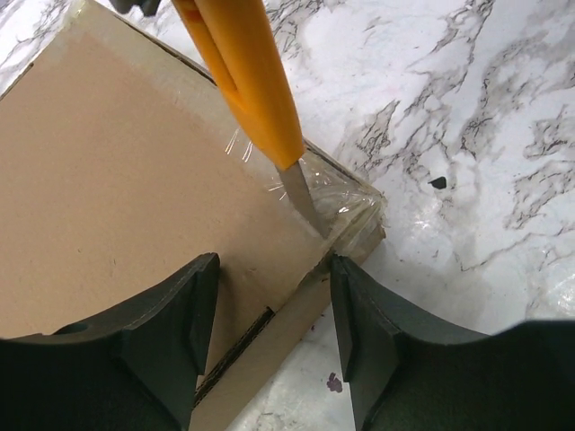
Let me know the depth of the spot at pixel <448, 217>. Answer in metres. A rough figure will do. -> About 0.19 metres
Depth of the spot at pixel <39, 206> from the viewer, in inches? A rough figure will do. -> About 8 inches
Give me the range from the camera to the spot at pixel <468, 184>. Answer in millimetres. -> About 193 millimetres
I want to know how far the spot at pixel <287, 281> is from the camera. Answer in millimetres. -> About 142 millimetres
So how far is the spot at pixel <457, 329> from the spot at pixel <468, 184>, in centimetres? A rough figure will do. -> About 14 centimetres
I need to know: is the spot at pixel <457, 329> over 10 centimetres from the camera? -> No
